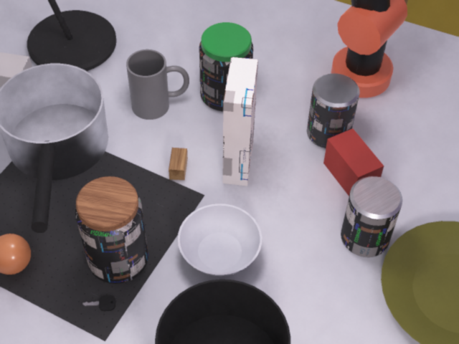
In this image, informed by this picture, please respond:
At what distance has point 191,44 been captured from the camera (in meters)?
1.417

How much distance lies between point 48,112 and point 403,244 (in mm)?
627

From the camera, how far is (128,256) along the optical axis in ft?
3.450

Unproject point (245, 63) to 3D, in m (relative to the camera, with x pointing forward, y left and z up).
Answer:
(1.115, -0.024, 0.159)

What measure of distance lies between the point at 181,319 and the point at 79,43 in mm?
597

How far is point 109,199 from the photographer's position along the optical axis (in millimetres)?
1011

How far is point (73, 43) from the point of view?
4.553 feet

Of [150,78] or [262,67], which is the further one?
[262,67]

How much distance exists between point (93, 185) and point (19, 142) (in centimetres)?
19.6

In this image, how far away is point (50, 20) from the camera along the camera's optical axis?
4.675 feet

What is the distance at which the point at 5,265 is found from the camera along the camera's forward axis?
3.521 feet

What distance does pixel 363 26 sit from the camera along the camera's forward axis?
1.223m

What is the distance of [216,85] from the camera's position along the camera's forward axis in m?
1.261

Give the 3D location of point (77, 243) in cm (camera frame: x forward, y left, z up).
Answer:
(114.6, 22.8, -10.7)

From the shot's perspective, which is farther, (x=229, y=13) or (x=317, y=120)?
(x=229, y=13)

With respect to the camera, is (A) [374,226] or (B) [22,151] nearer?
(A) [374,226]

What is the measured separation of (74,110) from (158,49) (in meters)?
0.206
